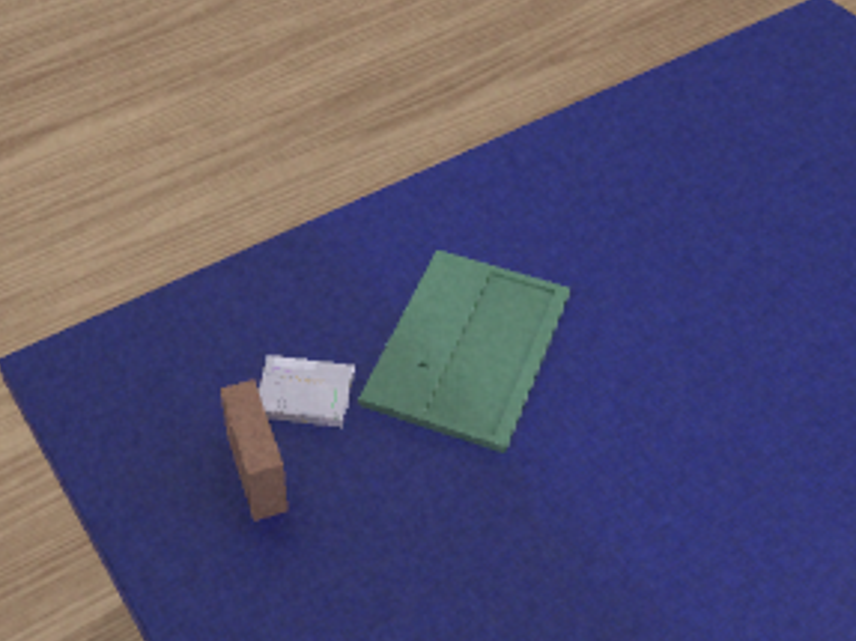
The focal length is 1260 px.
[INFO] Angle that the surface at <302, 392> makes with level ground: 0°
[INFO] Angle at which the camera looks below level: 49°
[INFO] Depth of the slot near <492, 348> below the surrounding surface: 0.2 inches
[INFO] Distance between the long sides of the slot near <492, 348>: 2.0 inches
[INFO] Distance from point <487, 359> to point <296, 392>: 5.5 inches
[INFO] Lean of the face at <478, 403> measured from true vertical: 90°
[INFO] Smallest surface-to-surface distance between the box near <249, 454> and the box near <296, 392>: 0.3 inches
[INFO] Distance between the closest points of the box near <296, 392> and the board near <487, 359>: 0.3 inches
